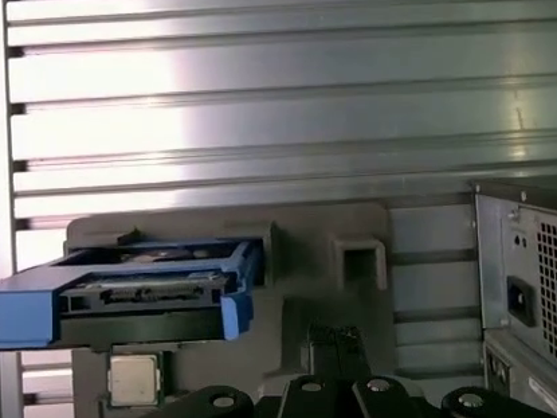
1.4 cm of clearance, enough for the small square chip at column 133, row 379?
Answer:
no
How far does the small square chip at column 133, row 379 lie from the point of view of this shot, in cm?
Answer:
Estimated at 34.1 cm.
